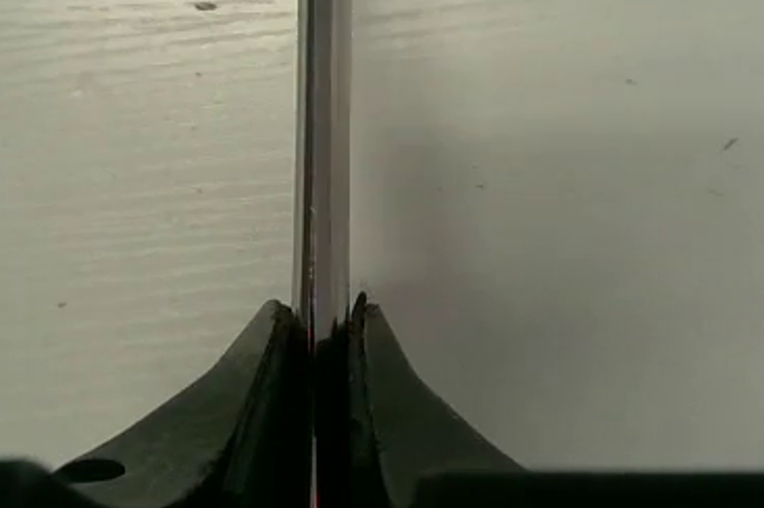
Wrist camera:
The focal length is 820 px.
* **forward TCP travel left to the metal utensil at column 323, row 34:** 7 cm.
